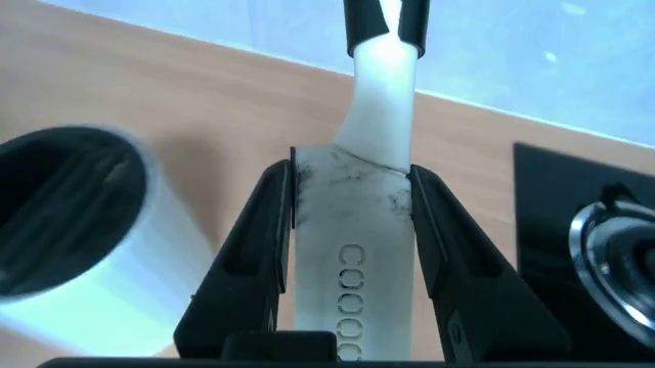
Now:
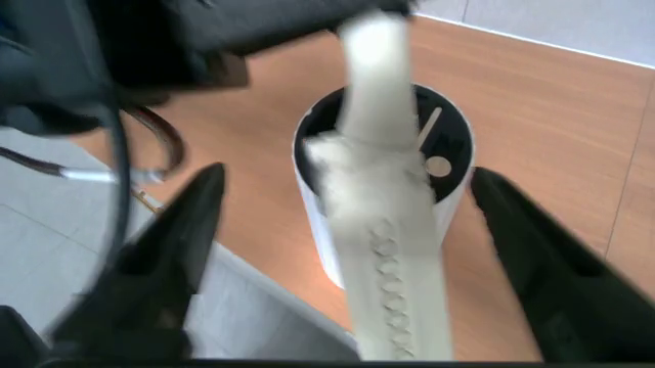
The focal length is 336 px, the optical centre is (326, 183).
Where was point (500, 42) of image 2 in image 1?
[293, 68]
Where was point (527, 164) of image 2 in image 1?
hidden
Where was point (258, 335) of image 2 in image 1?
out of view
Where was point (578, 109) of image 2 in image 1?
hidden
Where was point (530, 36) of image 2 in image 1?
[315, 62]
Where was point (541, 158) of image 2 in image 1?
hidden
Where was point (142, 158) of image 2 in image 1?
out of view
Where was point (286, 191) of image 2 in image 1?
hidden
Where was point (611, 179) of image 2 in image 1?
hidden
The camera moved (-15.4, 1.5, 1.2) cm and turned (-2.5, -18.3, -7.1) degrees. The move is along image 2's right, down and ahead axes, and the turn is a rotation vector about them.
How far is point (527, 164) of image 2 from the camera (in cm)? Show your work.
Match in image 1: hidden, so can't triangulate
Depth by eye ~ 49.1 cm
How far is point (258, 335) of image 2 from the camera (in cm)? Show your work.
Match in image 1: out of view, so can't triangulate
Depth by eye ~ 117.3 cm
